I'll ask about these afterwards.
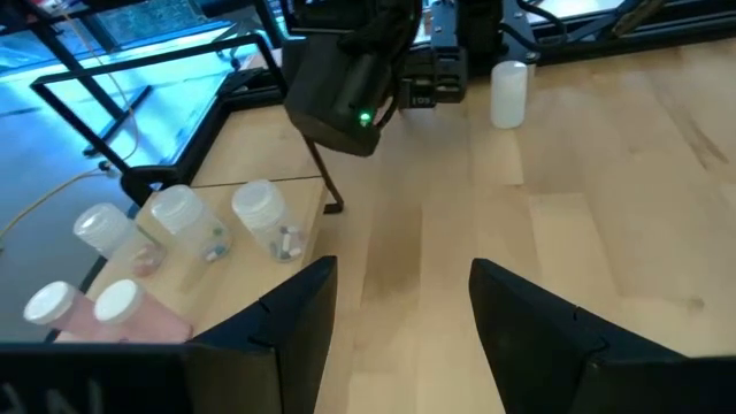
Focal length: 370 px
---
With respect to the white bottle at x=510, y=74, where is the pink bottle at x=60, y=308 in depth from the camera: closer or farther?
closer

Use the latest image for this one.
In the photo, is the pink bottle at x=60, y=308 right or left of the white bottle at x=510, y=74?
left

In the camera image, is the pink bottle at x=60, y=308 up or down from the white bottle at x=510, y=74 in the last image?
down

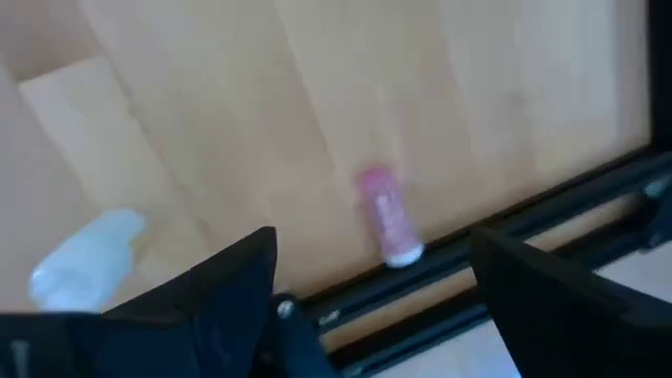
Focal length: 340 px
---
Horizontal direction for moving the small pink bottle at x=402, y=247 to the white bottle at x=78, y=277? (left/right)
left

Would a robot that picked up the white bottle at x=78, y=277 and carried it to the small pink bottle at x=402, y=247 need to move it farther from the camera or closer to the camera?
farther

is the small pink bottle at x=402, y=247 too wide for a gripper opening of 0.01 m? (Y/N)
Y

